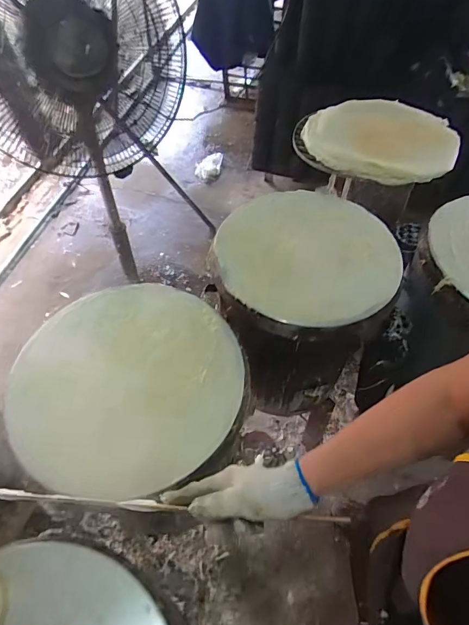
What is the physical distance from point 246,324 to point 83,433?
0.439m

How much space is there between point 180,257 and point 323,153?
1127 mm

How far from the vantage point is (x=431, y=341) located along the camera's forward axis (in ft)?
2.905

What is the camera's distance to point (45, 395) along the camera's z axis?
2.052 feet

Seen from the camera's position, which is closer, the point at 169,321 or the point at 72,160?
the point at 169,321

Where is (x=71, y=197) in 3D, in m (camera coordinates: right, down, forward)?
(-0.917, -0.648, 2.269)

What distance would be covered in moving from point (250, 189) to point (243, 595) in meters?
2.062

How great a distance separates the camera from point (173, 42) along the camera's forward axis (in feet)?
3.337

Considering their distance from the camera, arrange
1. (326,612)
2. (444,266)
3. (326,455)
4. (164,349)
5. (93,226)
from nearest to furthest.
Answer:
1. (326,455)
2. (164,349)
3. (444,266)
4. (326,612)
5. (93,226)

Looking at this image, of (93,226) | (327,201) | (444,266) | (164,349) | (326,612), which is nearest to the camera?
(164,349)

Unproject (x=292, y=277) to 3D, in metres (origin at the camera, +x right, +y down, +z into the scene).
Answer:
(0.115, -0.071, 0.809)

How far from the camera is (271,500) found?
18.26 inches

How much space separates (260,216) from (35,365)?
536mm

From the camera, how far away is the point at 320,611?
115.6 cm

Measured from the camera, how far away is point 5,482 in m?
0.767

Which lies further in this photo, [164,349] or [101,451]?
[164,349]

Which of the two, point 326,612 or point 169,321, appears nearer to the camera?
point 169,321

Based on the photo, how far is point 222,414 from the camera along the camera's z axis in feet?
2.169

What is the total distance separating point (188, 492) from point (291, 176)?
1.995m

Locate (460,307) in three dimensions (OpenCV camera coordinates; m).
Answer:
(0.463, -0.011, 0.827)

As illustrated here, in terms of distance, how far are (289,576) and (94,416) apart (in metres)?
0.927

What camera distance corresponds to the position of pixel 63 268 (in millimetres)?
2003

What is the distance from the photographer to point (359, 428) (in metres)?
0.473
